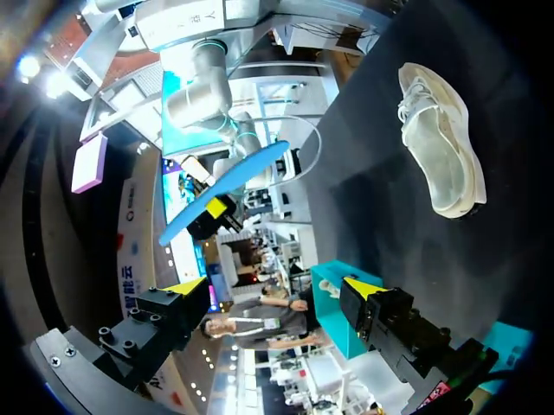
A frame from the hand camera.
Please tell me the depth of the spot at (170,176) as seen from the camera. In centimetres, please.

596.9 centimetres.

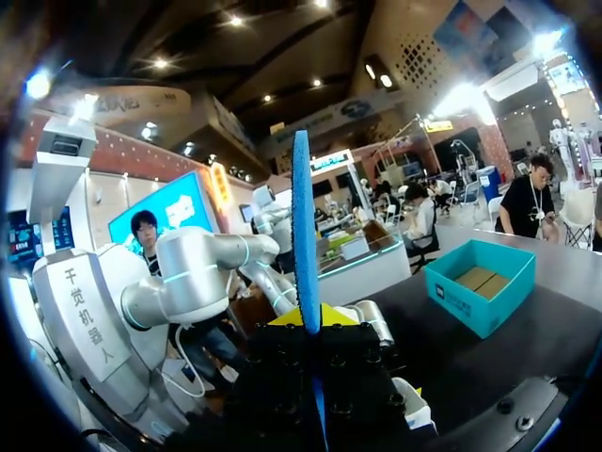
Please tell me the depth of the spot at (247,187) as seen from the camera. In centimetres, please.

704.3 centimetres.

